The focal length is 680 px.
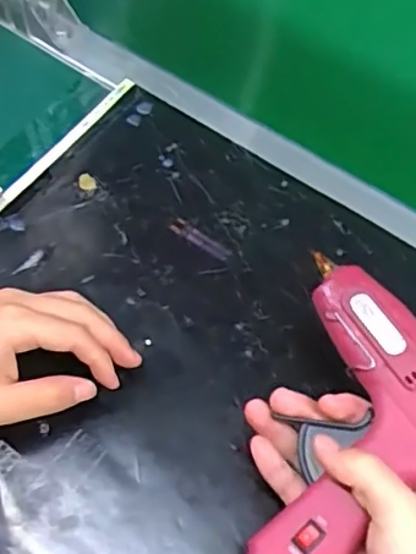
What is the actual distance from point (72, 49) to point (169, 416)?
1.105ft

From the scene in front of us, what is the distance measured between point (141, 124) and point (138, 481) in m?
0.277

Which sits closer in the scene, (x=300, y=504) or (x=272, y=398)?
(x=300, y=504)

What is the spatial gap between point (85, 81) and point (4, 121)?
77 millimetres

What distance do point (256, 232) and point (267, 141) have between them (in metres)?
0.084

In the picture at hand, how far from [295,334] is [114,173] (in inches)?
7.36

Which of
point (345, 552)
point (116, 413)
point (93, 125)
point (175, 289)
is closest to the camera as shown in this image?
point (345, 552)

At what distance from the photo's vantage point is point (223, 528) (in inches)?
15.72

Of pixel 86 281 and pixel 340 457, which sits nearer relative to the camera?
pixel 340 457

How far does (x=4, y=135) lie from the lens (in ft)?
1.750

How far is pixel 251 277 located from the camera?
485mm

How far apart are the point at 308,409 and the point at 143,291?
149mm

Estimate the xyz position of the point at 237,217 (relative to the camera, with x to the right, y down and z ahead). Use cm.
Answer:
(2.2, -4.4, 50.3)

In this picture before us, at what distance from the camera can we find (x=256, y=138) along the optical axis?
536mm

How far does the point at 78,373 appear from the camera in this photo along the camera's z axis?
40.0 centimetres

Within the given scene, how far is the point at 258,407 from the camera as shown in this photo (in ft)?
1.288

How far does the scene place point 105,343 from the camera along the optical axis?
16.02 inches

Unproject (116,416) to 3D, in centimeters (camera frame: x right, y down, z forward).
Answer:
(-5.8, 8.8, 43.0)

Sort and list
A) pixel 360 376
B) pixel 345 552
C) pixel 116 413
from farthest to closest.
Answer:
pixel 116 413, pixel 360 376, pixel 345 552

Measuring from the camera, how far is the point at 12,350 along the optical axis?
1.250 feet

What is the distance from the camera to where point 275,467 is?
1.255 feet

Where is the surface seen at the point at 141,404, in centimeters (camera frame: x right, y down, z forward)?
(-4.3, 8.1, 43.3)

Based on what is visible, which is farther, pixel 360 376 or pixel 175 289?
pixel 175 289
